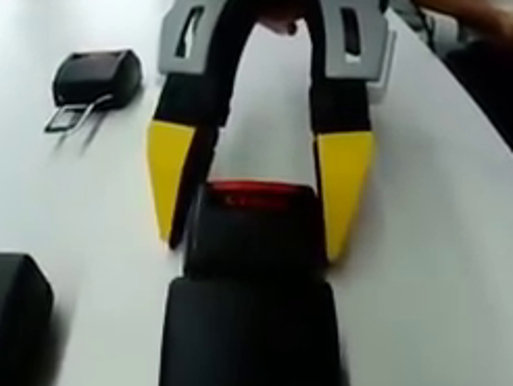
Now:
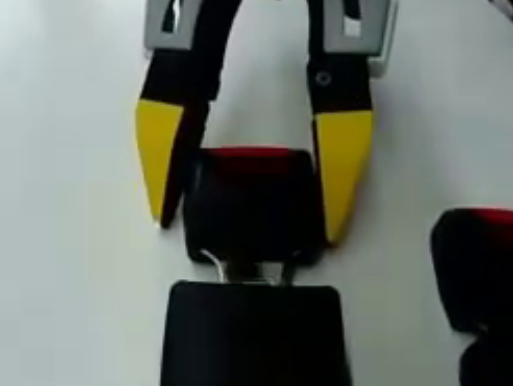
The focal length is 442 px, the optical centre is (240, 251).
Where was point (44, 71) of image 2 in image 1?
out of view
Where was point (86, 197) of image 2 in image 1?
out of view
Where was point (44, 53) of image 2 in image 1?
out of view
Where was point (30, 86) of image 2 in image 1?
out of view
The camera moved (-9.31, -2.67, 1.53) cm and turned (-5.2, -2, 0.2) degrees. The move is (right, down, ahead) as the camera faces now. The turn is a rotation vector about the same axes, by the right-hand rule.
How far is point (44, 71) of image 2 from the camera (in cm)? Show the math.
Match in image 1: out of view, so can't triangulate
Depth ≈ 27.1 cm
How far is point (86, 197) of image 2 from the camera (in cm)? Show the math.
Match in image 1: out of view, so can't triangulate
Depth ≈ 19.4 cm
